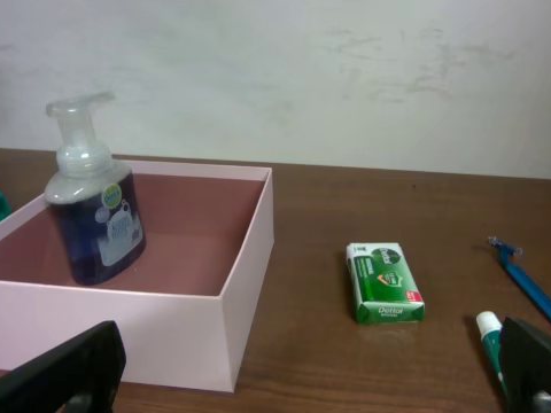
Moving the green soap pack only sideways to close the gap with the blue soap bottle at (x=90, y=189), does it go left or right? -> Left.
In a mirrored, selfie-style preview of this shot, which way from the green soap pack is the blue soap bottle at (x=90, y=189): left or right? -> Right.
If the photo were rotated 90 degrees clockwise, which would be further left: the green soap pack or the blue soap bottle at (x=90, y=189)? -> The green soap pack.
